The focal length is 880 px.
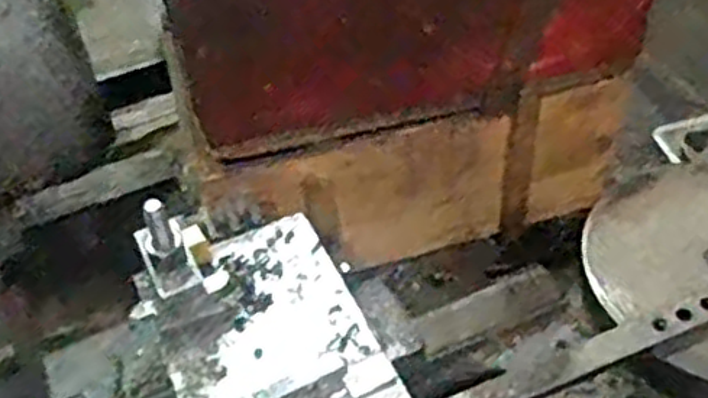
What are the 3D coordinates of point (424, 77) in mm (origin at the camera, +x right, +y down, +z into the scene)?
(54, -92, 657)

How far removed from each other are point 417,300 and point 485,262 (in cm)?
7.2

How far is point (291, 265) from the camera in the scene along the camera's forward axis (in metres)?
0.540

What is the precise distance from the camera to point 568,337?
0.600 m

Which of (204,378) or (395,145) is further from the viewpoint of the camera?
(395,145)

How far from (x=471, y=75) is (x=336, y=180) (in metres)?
0.131

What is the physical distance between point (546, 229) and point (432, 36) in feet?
0.787

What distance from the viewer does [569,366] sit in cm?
52.8

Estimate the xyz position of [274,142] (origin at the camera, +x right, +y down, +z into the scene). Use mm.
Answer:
(-58, -42, 654)

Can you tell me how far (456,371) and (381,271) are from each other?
0.190 meters

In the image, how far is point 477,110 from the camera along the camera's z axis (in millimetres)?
684

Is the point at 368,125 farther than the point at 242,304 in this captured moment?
Yes

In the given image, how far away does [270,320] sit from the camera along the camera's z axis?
0.516m

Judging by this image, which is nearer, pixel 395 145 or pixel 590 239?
pixel 590 239

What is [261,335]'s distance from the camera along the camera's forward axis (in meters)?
0.509

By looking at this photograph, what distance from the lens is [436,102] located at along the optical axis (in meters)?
0.669

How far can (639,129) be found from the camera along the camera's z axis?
2.900ft

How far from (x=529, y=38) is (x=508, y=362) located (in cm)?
23.6

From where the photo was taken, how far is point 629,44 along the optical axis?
0.671 meters

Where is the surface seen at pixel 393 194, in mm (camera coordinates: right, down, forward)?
(33, -4, 720)

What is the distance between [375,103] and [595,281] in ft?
0.673

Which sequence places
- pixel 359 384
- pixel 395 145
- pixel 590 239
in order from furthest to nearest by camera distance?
pixel 395 145 > pixel 590 239 > pixel 359 384

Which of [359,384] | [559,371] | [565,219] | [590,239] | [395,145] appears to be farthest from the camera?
[565,219]
